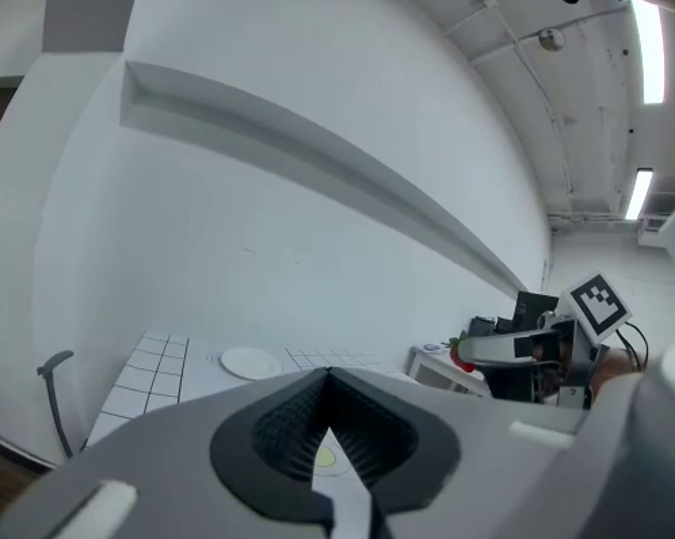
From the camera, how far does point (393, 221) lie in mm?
944

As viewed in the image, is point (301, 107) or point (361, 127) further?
point (361, 127)

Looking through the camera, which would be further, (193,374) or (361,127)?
(361,127)

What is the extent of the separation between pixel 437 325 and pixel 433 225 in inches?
24.93

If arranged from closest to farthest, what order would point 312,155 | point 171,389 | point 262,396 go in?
point 262,396, point 171,389, point 312,155

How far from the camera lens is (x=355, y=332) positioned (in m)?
0.89

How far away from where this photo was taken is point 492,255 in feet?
4.35

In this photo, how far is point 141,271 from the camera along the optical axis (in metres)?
0.48

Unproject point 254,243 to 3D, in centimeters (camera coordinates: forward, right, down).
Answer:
(65.0, -27.8, -8.9)

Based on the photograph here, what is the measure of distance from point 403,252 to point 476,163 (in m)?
0.84

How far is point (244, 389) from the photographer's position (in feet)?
0.26

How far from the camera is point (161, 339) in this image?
0.40 metres

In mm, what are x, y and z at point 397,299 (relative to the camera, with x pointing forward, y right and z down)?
(1006, 305, 154)

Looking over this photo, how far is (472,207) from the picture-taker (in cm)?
106.6

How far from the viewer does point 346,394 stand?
0.09m

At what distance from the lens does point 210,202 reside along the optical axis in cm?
56.8

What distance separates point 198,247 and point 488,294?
212.4cm

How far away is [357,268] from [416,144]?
2.014 ft

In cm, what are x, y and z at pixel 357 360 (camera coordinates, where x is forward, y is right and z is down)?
(70.1, 7.2, 33.2)

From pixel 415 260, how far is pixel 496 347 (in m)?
0.92

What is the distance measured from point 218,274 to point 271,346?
0.32 metres

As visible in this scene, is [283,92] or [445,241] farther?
[445,241]

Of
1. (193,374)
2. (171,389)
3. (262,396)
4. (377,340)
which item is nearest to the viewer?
(262,396)
